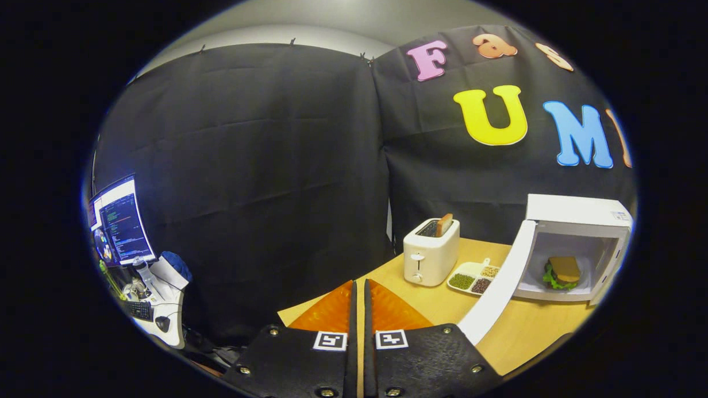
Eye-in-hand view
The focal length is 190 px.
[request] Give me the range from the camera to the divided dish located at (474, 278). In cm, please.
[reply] 40.7 cm.
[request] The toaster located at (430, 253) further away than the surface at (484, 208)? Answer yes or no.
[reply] No.
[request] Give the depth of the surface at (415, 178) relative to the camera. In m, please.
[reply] 0.933 m.
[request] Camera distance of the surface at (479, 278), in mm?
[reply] 396 mm.
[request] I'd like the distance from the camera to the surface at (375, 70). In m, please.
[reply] 0.995 m.
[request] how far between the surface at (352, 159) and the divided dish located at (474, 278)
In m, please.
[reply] 0.773 m.
